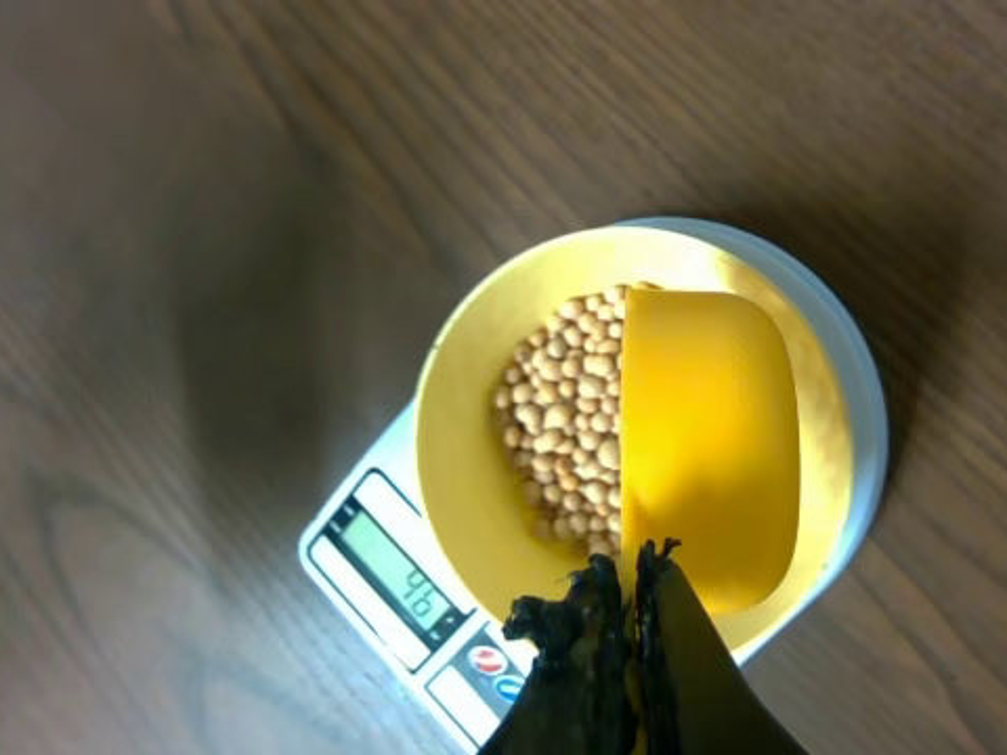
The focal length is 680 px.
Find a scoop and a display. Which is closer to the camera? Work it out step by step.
Scoop: pixel (710, 454), depth ≈ 11.4 cm
Display: pixel (408, 584), depth ≈ 26.6 cm
Comparison: 11.4 < 26.6
Closer: scoop
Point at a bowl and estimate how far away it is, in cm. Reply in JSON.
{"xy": [510, 567], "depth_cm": 20.4}
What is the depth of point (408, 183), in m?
0.28
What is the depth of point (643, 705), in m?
0.07
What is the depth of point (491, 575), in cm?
19.8
